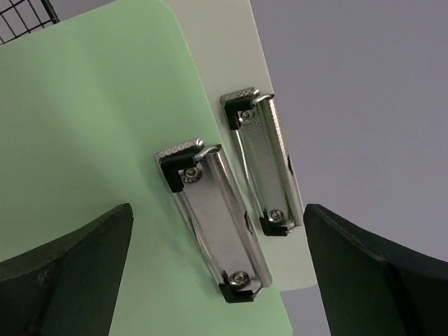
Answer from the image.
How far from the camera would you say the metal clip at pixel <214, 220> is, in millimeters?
150 millimeters
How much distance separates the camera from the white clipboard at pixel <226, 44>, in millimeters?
160 millimeters
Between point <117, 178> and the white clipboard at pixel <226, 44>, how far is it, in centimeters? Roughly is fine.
8 centimeters
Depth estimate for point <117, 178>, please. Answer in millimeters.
136 millimeters
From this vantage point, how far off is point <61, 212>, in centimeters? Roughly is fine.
14 centimeters
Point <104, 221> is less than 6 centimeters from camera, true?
No
